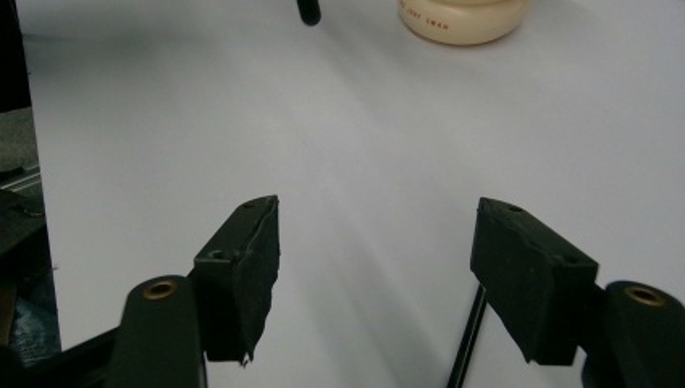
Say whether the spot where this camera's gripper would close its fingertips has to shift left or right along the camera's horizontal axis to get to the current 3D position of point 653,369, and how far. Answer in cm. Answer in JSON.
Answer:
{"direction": "right", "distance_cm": 3.5}

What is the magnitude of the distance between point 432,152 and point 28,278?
0.340 metres

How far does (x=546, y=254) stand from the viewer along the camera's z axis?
71 mm

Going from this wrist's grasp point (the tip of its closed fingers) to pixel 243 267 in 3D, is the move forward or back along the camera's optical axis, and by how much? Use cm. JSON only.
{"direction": "back", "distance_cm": 4.1}

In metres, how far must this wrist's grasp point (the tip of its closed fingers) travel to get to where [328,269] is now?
0.077

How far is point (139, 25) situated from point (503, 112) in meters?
0.332

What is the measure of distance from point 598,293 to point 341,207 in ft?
0.470

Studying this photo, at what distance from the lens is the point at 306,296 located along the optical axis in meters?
0.174

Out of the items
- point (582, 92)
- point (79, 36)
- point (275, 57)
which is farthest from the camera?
point (79, 36)

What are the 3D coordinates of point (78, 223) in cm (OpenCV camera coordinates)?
(-15.9, 1.8, 20.9)

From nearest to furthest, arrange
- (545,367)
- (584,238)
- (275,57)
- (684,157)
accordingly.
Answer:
1. (545,367)
2. (584,238)
3. (684,157)
4. (275,57)

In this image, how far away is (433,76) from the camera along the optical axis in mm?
257

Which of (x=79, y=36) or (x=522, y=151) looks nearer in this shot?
(x=522, y=151)

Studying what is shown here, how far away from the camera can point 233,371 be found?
0.519ft

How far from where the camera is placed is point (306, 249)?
0.188 m

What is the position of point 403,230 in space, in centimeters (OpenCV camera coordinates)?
(3.3, 2.0, 19.0)

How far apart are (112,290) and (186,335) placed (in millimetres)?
164

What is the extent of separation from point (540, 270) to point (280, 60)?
26.1 centimetres

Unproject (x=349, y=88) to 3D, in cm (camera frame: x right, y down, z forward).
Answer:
(0.5, -7.8, 25.8)

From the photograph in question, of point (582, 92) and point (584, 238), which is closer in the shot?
point (584, 238)

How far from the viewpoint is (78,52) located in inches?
12.28

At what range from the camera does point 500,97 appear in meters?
0.240

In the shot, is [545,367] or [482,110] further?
[482,110]

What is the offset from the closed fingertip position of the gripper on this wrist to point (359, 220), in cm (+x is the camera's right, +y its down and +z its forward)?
(0.1, 0.8, 8.3)

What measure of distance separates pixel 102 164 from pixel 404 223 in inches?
8.03

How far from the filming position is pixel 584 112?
0.226 m

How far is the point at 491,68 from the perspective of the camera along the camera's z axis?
0.843 ft
